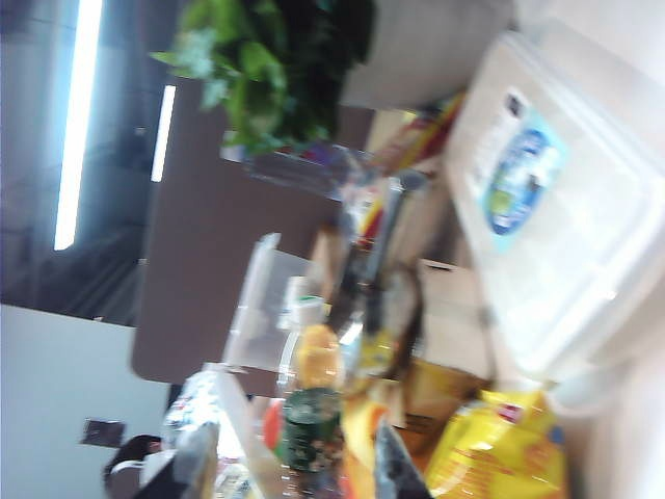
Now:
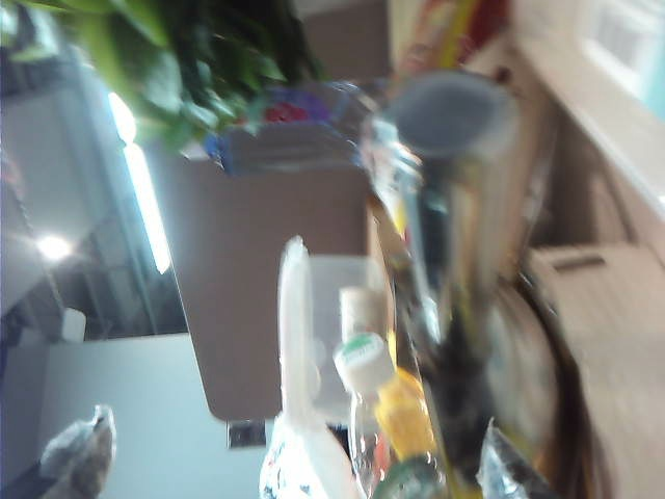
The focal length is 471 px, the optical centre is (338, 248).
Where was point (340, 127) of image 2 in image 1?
[331, 171]
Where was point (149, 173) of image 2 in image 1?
[166, 155]
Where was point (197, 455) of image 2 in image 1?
[47, 442]
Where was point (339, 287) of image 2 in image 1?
[288, 276]
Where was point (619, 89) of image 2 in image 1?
[468, 194]
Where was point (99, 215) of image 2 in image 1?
[15, 174]
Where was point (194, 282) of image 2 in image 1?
[166, 249]
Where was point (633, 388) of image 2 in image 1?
[446, 319]
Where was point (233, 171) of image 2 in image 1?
[253, 175]
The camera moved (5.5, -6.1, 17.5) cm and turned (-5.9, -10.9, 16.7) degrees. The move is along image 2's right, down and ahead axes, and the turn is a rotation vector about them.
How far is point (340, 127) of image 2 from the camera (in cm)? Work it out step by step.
In image 1: (331, 171)
Lens distortion: small
Corrected for the turn = (331, 171) rotated by (5.9, 10.9, -16.7) degrees = (391, 112)
Shift in x = 391 − 340 = 51 px
Pixels from centre = 391 − 338 = 53 px
Depth = (focal length × move right − pixels from centre × move ahead) / shift = (471 × 5.5 − 53 × 17.5) / 51 = (2590.5 − 927.5) / 51 = 1663 / 51 = 32.6 cm
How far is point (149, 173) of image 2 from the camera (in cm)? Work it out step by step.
In image 1: (166, 155)
Lens distortion: small
Corrected for the turn = (166, 155) rotated by (5.9, 10.9, -16.7) degrees = (233, 150)
Shift in x = 233 − 149 = 84 px
Pixels from centre = 233 − 338 = -105 px
Depth = (focal length × move right − pixels from centre × move ahead) / shift = (471 × 5.5 − (-105) × 17.5) / 84 = (2590.5 − (-1837.5)) / 84 = 4428 / 84 = 52.7 cm
